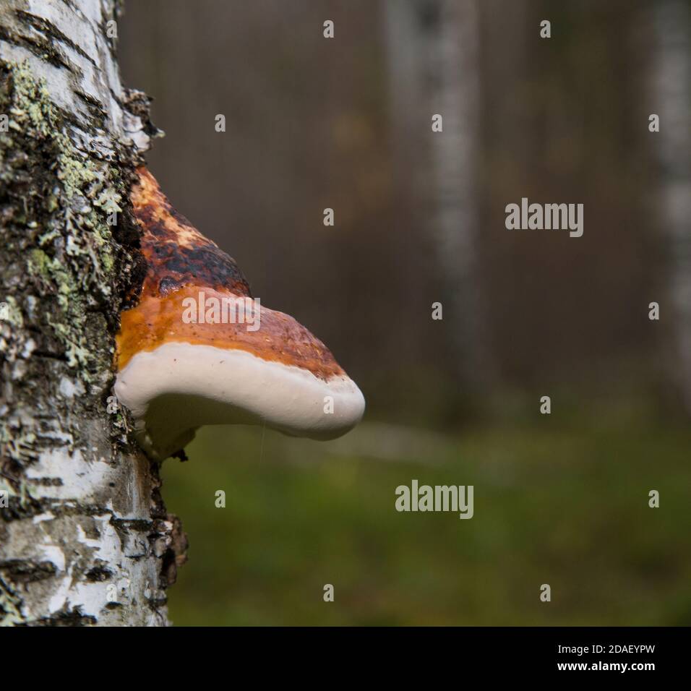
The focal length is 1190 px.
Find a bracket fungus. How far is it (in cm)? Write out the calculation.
Pixel: (215, 347)
Endpoints: (131, 191), (311, 437)
Span in the image = √((311 − 131)² + (437 − 191)²) = 305 px
Physical span ≈ 10.9 cm
Distance from the camera = focal length × physical span ÷ span in the image = 1190 × 10.9 ÷ 305 = 42.5 cm
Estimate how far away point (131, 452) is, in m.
0.42
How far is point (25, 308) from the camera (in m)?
0.40
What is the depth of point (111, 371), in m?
0.41
